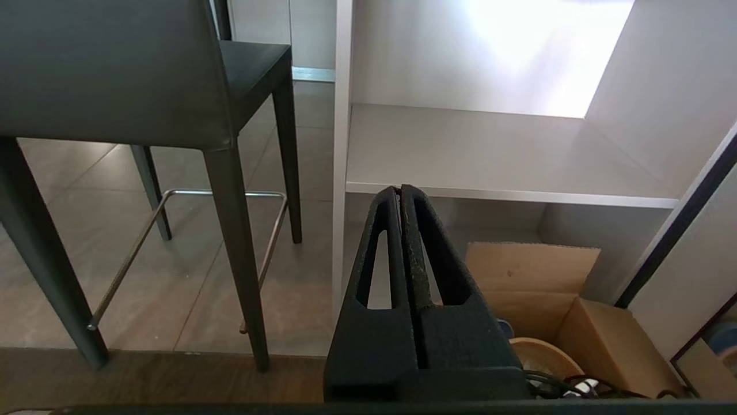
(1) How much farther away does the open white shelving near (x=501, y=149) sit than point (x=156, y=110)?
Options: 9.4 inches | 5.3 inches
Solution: 9.4 inches
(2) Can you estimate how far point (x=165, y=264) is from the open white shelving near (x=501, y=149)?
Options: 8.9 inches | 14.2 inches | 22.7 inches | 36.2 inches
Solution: 36.2 inches
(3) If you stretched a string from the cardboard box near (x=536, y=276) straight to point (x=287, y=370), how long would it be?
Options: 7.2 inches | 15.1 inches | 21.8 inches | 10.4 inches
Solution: 21.8 inches
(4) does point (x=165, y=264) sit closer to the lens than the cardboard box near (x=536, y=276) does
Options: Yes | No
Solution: No
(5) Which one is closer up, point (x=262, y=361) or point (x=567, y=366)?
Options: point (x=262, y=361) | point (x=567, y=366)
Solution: point (x=567, y=366)
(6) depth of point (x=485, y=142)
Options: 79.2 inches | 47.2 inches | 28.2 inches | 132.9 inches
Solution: 28.2 inches
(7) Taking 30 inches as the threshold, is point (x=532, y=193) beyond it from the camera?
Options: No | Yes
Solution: No
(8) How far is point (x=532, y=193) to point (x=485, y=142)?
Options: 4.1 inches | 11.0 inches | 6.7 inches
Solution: 6.7 inches
